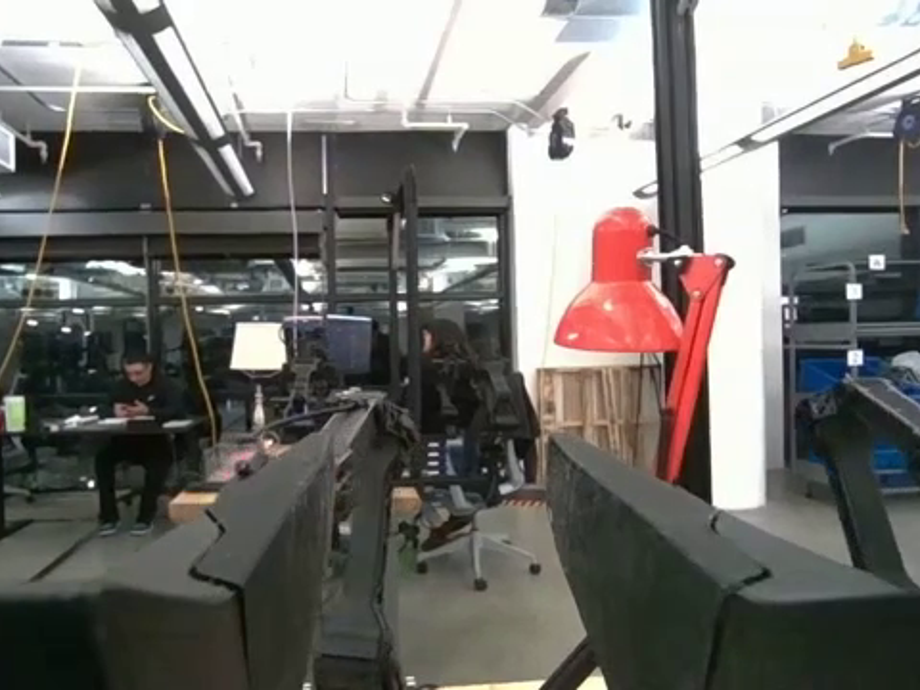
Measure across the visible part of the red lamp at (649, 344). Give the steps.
Physical span: about 13.4 cm
Opposite edges: (560, 322), (705, 358)
Span in the image = sqrt((705 - 560)^2 + (358 - 322)^2) = 149 px
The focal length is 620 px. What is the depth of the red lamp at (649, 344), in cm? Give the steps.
Distance = focal length * physical span / span in the image = 620 * 13.4 / 149 = 55.8 cm
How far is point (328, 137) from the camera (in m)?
5.186
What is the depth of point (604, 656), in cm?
8.5
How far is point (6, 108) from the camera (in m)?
4.626
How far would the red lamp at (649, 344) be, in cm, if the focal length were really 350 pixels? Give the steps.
Distance = focal length * physical span / span in the image = 350 * 13.4 / 149 = 31.5 cm
